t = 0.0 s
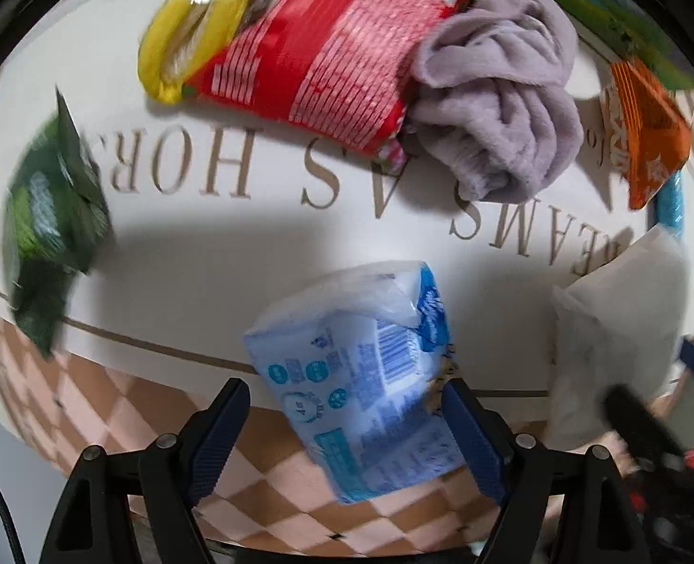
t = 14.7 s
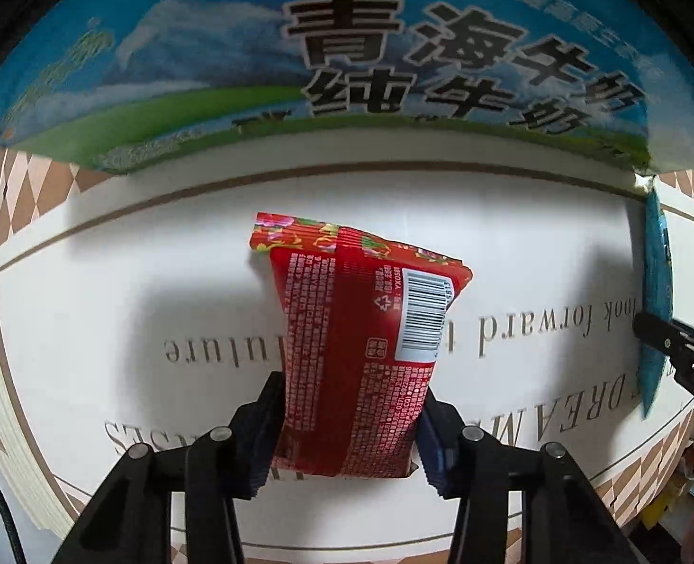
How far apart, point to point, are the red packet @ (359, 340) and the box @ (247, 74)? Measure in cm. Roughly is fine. About 8 cm.
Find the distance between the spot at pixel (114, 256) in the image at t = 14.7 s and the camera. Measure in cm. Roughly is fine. About 12 cm.
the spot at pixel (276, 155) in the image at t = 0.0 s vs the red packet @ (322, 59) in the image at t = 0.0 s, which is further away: The spot at pixel (276, 155) in the image at t = 0.0 s.
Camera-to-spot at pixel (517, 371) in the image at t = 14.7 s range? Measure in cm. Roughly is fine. About 12 cm.
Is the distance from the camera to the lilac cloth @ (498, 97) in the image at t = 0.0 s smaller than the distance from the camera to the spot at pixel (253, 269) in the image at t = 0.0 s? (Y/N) Y.
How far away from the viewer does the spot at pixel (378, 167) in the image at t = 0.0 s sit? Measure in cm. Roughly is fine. About 10 cm.
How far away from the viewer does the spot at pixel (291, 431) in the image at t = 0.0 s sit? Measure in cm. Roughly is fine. About 13 cm.
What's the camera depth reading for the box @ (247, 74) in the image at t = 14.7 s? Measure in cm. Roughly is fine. About 6 cm.
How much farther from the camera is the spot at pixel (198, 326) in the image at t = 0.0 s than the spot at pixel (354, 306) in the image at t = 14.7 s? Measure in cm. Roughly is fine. 3 cm.
